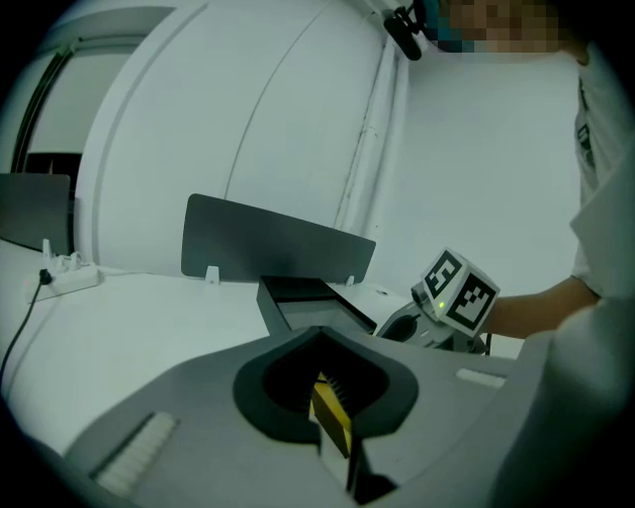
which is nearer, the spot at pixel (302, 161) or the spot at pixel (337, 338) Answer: spot at pixel (337, 338)
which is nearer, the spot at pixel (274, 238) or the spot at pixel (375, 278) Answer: spot at pixel (274, 238)
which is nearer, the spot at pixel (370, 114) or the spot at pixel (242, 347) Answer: spot at pixel (242, 347)
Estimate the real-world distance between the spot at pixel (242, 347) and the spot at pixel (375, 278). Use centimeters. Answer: 103.4
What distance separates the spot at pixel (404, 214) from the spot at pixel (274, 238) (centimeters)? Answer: 83.1
